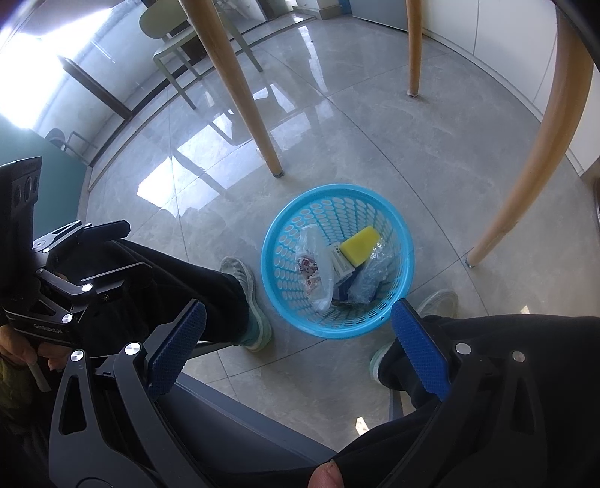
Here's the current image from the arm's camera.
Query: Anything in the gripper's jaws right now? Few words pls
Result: No, nothing held
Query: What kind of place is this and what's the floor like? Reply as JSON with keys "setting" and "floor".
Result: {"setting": "indoor room", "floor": "shiny grey tiles"}
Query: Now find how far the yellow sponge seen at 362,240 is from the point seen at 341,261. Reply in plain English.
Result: My estimate is 6.1 cm.
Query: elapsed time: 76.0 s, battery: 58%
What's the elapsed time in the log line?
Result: The elapsed time is 76.0 s.
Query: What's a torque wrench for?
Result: It tightens a bolt or nut to a specific torque so it's neither too loose nor overtightened.
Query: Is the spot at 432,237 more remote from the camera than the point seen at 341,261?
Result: yep
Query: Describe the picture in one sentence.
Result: A gripper with blue pads is above a blue plastic basket holding a yellow item and clear plastic packaging, with a person's legs on either side and wooden furniture legs nearby.
